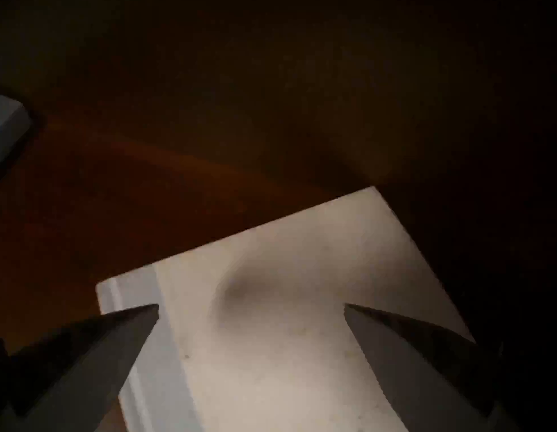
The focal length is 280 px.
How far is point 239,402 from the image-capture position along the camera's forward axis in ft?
0.407

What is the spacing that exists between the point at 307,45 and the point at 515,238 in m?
0.206

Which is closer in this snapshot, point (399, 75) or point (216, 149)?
point (399, 75)

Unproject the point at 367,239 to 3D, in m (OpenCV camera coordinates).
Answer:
(0.057, 0.015, 0.178)

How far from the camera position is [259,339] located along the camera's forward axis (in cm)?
14.1

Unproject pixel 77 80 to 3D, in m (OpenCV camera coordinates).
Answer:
(-0.153, -0.107, 0.186)

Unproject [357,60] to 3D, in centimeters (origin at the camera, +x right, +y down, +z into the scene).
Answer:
(4.0, -7.7, 13.5)

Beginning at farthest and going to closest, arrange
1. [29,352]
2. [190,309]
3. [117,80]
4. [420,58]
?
[117,80], [190,309], [420,58], [29,352]

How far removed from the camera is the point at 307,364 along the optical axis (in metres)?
0.137

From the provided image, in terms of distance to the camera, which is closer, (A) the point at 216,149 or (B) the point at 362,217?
(B) the point at 362,217

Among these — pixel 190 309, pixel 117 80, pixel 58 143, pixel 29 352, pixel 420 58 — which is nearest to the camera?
pixel 29 352

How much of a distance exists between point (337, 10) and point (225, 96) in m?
0.083

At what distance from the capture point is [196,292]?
0.151 m

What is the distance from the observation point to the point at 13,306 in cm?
14.9

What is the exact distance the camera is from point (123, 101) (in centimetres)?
19.5

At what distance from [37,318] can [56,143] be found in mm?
163

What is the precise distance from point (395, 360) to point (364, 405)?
75mm

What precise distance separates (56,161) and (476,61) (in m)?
0.303

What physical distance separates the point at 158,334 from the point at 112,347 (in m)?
0.072

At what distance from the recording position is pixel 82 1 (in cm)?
13.0

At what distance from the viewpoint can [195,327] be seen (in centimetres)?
14.1

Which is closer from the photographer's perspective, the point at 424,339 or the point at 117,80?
the point at 424,339

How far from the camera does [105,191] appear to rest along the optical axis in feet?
0.662
